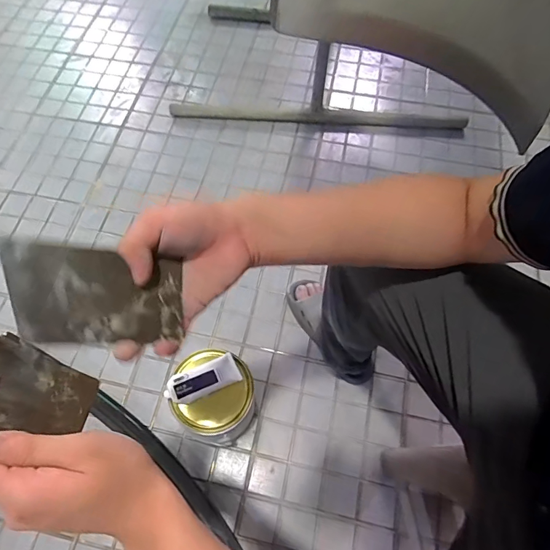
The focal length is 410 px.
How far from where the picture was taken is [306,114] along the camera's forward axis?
4.560ft

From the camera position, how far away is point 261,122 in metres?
1.39

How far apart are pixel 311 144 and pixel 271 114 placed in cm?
18.9

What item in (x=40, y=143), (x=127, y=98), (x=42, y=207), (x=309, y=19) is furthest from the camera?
(x=127, y=98)

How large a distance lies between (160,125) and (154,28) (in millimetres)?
634

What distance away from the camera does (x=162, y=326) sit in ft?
1.08

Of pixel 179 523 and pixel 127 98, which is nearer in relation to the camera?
pixel 179 523

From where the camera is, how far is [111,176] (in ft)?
4.06

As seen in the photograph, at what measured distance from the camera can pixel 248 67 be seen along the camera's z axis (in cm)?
158.6

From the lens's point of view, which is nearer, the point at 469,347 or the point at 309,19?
the point at 469,347

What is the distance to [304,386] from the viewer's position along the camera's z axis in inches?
37.85

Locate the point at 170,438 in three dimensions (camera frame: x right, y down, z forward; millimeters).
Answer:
(-228, 359, 883)

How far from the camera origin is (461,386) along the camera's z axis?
1.474 feet

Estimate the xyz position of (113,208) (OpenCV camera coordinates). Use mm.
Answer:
(-468, -191, 1182)

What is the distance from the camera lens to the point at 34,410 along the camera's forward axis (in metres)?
0.28

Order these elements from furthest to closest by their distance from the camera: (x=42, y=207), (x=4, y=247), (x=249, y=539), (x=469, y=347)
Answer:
(x=42, y=207)
(x=249, y=539)
(x=469, y=347)
(x=4, y=247)

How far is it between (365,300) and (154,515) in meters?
0.34

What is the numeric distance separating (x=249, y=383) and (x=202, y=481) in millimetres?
248

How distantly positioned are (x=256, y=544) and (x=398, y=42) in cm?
88.5

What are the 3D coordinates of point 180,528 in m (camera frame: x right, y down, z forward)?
(-0.065, 0.174, 0.276)

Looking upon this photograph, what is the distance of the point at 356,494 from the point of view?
0.86 metres

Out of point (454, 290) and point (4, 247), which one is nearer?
point (4, 247)

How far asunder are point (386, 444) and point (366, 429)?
0.05 m
